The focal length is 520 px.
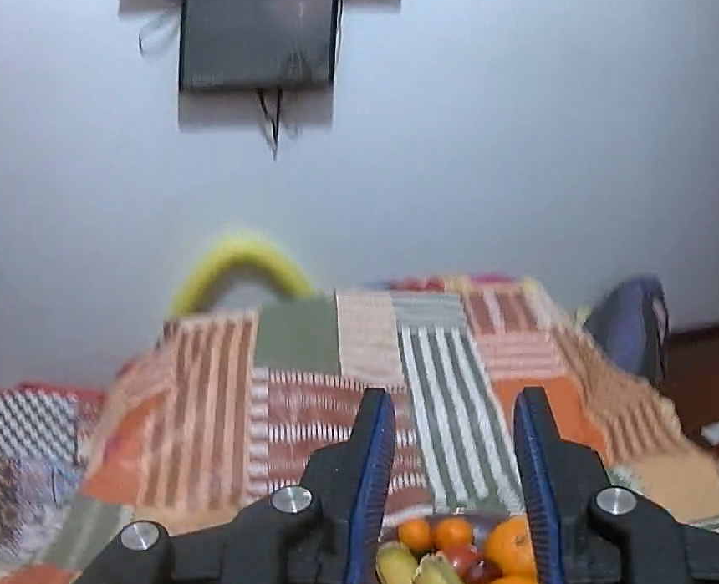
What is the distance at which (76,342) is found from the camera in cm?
140.0

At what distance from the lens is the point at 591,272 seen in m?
1.645

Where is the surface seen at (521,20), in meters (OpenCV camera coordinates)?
(0.441, -0.791, 1.287)

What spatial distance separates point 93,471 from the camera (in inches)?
19.76

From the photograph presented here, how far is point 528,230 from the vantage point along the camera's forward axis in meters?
1.542

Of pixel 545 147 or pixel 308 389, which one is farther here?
pixel 545 147

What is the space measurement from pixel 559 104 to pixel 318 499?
1573 mm

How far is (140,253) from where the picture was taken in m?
1.351

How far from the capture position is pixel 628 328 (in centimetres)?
144.5

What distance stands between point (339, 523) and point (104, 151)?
4.620 feet

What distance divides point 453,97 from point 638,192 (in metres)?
0.765

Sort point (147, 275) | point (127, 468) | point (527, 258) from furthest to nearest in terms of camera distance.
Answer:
point (527, 258) → point (147, 275) → point (127, 468)

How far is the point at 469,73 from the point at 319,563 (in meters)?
1.449

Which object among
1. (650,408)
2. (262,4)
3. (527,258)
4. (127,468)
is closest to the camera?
(127,468)

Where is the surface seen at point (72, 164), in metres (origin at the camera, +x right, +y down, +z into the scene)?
(-0.803, -0.331, 1.223)

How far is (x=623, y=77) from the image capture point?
1.399m

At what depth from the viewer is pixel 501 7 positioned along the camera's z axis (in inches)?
49.74

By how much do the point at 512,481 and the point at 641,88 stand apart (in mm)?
1481

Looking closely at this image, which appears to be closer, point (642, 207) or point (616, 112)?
point (616, 112)

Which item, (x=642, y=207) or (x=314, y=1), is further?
(x=642, y=207)

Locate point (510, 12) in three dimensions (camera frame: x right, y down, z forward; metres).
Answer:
(0.404, -0.805, 1.273)

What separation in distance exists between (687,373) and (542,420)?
6.666ft

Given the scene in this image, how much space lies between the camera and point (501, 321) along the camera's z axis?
2.473ft
